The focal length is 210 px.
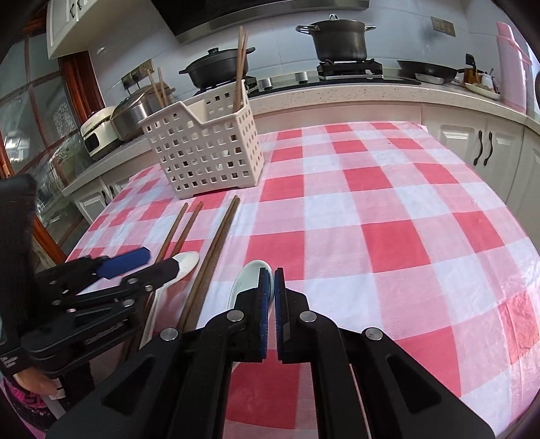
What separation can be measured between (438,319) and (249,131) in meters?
0.301

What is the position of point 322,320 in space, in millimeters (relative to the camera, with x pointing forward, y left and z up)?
(74, -21, -40)

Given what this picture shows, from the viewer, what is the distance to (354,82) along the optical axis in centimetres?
42.8

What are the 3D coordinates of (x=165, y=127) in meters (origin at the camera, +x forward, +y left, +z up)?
(0.242, 0.142, 0.126)

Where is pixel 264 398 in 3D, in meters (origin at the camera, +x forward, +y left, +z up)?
(0.097, 0.004, -0.113)

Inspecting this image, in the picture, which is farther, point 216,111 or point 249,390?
point 216,111

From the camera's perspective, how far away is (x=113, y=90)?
0.876m

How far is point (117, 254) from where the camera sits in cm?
25.7

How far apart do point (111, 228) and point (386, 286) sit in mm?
455

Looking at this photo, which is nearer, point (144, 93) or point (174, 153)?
point (174, 153)

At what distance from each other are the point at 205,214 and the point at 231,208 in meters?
0.040

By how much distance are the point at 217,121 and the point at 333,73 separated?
0.539 metres

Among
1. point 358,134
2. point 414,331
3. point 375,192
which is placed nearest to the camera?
point 414,331

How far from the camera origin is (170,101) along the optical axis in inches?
32.04

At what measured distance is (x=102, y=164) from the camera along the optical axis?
573 mm

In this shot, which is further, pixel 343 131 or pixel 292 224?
pixel 343 131

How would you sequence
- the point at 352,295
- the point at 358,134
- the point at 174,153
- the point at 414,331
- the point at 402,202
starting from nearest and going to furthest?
the point at 414,331, the point at 352,295, the point at 402,202, the point at 174,153, the point at 358,134

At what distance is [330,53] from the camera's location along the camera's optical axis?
51.2 cm

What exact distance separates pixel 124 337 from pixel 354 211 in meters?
0.225

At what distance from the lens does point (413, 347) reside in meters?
0.095

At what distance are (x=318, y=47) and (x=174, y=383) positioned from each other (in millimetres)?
836

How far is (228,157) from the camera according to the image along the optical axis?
267mm

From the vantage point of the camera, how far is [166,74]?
85.1 cm
